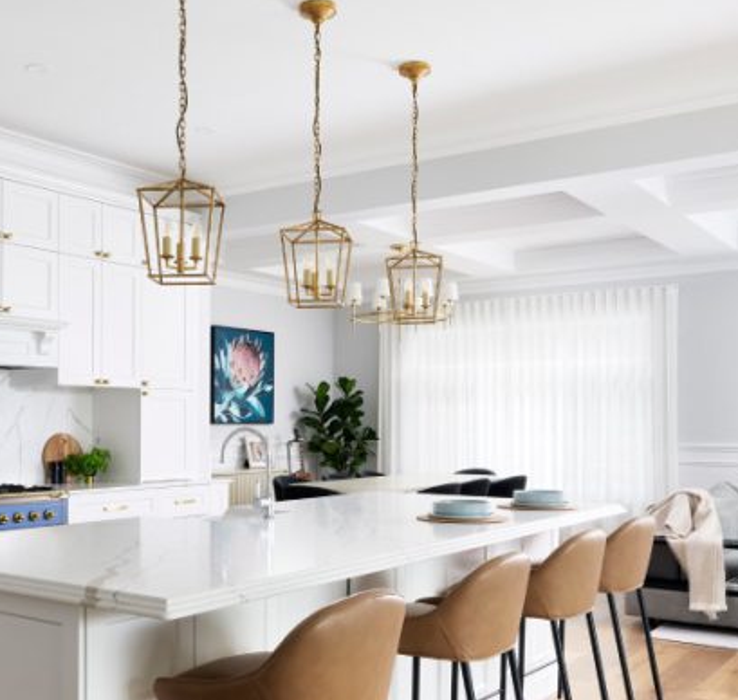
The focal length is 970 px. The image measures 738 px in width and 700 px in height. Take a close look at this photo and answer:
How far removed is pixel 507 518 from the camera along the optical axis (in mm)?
3444

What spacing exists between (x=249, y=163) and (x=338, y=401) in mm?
4170

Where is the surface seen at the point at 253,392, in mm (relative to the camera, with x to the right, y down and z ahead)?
(-1044, 385, 8638)

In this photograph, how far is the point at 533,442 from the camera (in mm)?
8929

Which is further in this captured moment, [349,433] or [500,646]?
[349,433]

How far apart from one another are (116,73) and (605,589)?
9.58 feet

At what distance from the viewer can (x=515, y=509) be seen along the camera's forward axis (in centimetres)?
389

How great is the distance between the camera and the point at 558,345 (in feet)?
29.1

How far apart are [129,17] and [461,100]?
1.69 meters

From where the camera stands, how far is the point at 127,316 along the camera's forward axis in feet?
18.4

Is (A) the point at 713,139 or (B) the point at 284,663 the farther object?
(A) the point at 713,139

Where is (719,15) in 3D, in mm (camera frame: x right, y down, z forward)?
(1297, -1243, 3898)

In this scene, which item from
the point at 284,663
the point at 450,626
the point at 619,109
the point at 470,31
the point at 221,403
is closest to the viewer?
the point at 284,663

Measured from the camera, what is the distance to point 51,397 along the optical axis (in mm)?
5620

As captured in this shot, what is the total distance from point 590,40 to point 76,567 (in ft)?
9.93

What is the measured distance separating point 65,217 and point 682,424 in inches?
215

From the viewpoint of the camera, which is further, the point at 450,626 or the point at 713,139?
the point at 713,139

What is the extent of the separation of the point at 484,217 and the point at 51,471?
3.46 metres

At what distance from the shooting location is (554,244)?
28.1ft

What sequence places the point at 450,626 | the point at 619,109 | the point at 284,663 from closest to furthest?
1. the point at 284,663
2. the point at 450,626
3. the point at 619,109

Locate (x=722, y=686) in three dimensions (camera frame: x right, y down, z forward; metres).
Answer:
(1.60, 1.54, 4.48)

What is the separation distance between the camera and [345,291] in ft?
14.2

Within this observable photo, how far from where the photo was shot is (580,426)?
871 centimetres
